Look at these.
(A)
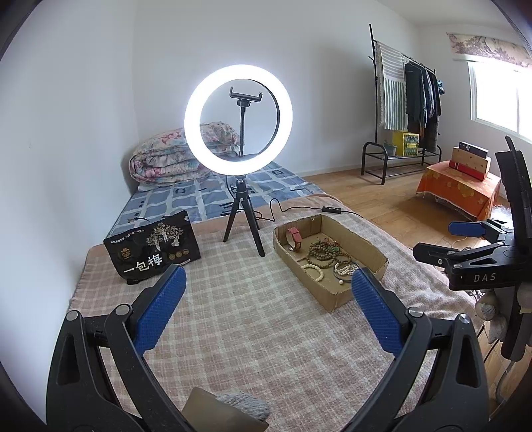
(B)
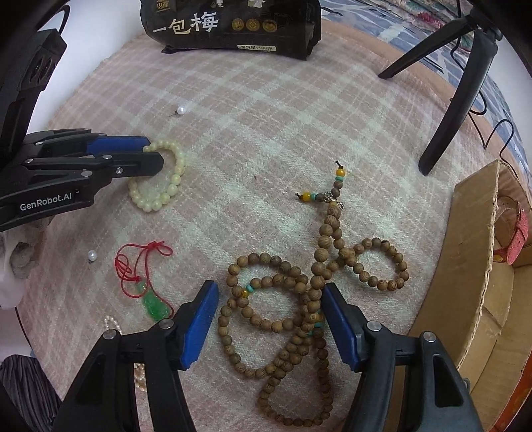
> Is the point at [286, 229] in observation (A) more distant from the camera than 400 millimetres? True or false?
True.
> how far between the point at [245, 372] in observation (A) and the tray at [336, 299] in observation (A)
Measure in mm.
203
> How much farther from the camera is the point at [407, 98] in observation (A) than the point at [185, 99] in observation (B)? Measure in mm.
1473
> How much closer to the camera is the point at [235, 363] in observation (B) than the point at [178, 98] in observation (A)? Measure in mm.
1253
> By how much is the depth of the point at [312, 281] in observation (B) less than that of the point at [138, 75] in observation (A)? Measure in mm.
1030
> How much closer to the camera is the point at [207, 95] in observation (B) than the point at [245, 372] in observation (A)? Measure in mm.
103
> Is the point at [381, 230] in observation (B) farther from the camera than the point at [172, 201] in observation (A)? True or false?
False.
